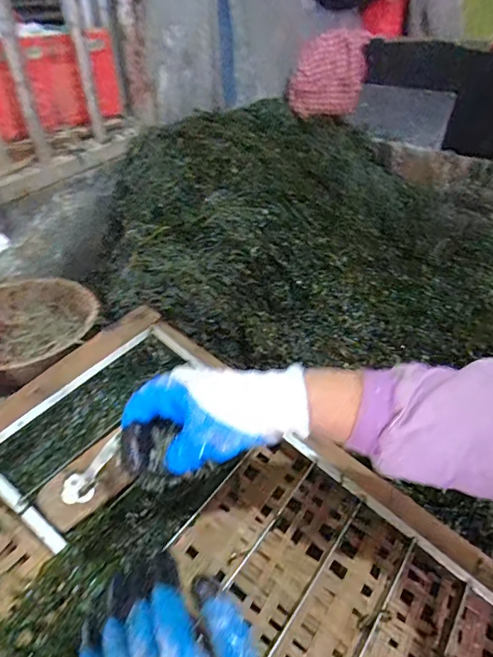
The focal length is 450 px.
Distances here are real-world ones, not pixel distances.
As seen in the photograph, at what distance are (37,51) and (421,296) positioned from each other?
2.337 ft

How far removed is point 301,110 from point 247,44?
201 millimetres

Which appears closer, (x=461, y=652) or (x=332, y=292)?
(x=461, y=652)

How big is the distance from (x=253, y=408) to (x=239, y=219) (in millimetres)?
393

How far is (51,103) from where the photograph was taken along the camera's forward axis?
72.9 centimetres

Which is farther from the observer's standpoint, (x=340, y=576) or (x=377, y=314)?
(x=377, y=314)

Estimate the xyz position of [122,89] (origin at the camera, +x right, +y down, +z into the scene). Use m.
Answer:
(-0.232, -0.448, 0.837)

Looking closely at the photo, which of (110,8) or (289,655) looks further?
(110,8)

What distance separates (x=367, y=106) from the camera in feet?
3.674

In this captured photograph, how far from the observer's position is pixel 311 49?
110.5cm

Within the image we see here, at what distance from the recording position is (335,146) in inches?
36.07

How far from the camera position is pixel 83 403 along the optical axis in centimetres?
49.8

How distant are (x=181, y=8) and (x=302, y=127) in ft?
1.032

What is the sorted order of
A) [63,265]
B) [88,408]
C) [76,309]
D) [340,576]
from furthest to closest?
[63,265] > [76,309] > [88,408] > [340,576]

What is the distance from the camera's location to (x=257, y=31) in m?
1.047

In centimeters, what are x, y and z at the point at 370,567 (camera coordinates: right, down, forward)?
(12.7, 24.6, 46.1)

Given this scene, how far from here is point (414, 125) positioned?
1221mm

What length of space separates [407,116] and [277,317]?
85.2cm

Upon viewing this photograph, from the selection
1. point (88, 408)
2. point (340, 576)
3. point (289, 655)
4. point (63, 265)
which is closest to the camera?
point (289, 655)

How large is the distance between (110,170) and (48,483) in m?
0.575

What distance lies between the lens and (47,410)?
0.480 m

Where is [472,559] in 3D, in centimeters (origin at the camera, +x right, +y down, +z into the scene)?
(24.7, 25.3, 48.9)

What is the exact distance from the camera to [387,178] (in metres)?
1.027
